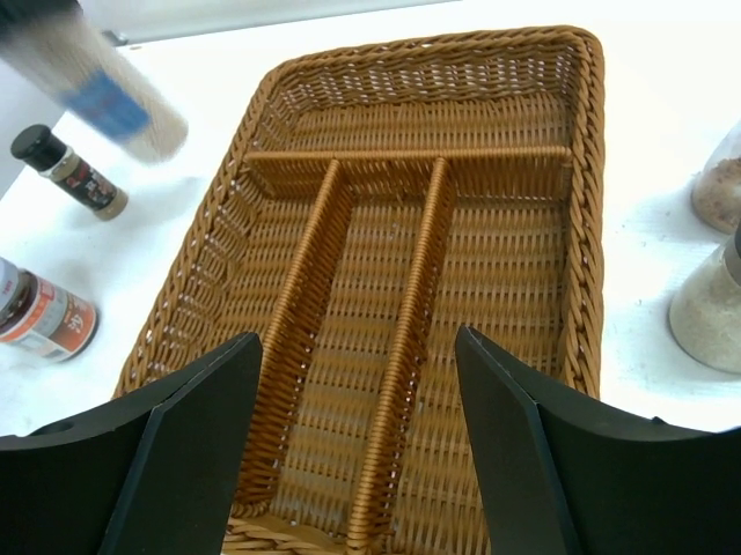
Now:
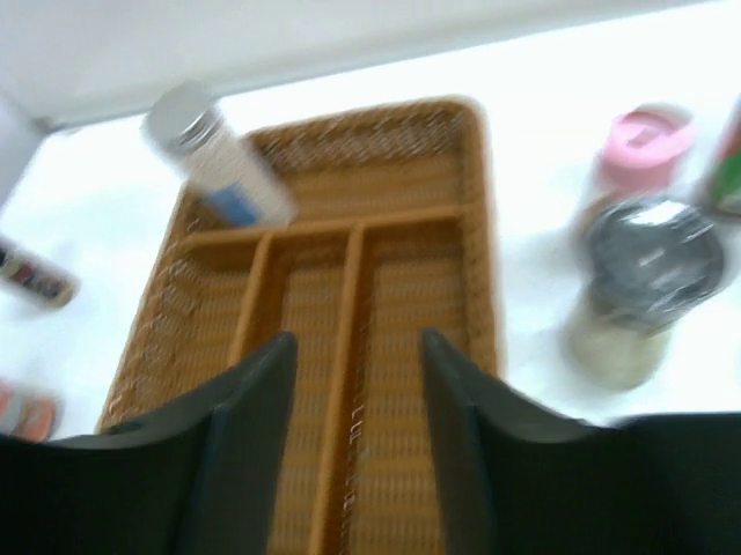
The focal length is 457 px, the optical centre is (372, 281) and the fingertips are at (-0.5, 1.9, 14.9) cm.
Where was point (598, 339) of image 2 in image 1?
[719, 314]
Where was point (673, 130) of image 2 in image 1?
out of view
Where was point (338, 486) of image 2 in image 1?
[390, 436]
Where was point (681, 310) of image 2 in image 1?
out of view
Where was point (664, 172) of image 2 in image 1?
out of view
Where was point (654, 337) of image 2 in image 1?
out of view
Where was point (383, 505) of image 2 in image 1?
[435, 463]
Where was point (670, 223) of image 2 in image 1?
out of view
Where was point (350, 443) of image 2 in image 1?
[408, 392]
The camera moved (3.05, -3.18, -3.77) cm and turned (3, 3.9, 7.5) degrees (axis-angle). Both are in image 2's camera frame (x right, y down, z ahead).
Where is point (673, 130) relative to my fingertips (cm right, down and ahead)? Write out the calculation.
Same point in image 1: out of view, so can't triangulate
Depth ≈ 26.6 cm
Right of the camera ≈ 17.8 cm
Down from the camera ≈ -9.0 cm
From the fingertips = (right, down, depth) - fingertips = (17.8, -9.0, 26.6) - (-0.5, 1.9, 14.9) = (18.3, -10.9, 11.7) cm
Between the fingers? no
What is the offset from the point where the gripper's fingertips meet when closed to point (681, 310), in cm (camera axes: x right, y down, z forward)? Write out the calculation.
Same point in image 1: out of view, so can't triangulate
Depth ≈ 20.0 cm
Right of the camera ≈ 13.7 cm
Down from the camera ≈ 1.3 cm
From the fingertips = (right, down, depth) - fingertips = (13.7, 1.3, 20.0) - (-0.5, 1.9, 14.9) = (14.2, -0.6, 5.1) cm
Between the fingers? no
